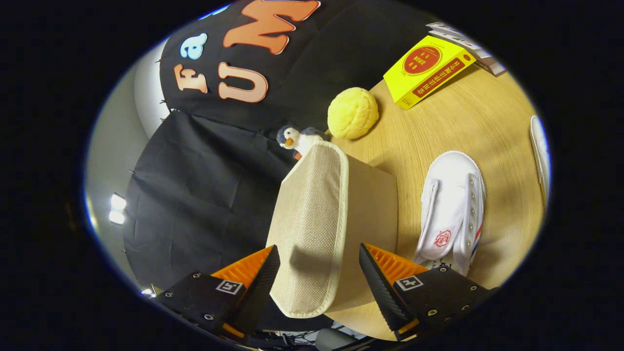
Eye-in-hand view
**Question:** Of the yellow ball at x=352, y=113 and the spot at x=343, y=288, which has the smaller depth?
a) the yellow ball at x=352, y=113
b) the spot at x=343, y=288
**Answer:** b

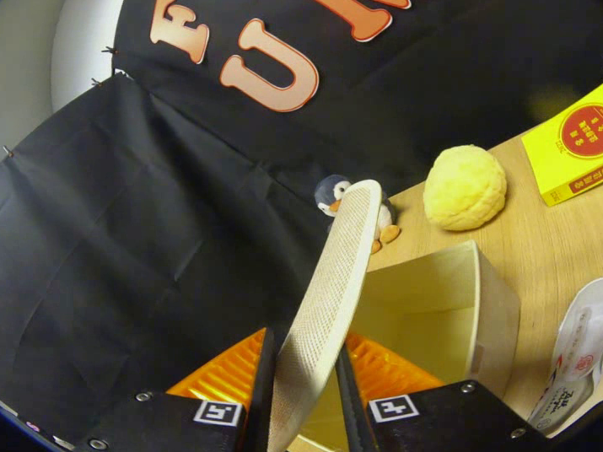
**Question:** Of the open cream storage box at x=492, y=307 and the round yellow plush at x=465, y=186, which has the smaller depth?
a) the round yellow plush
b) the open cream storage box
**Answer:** b

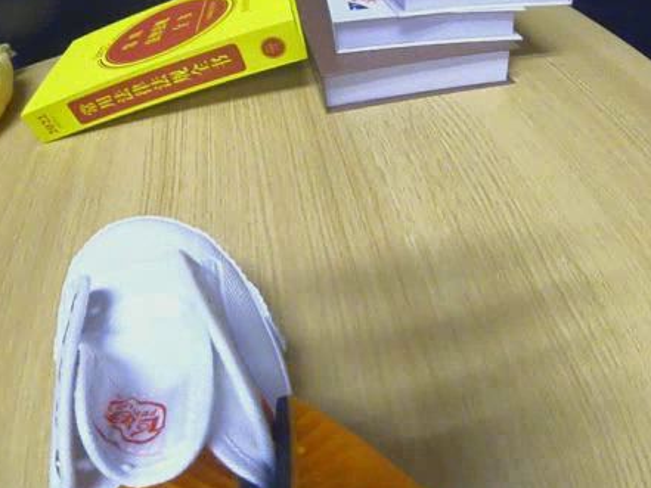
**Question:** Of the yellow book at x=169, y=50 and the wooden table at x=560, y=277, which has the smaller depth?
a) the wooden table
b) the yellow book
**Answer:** a

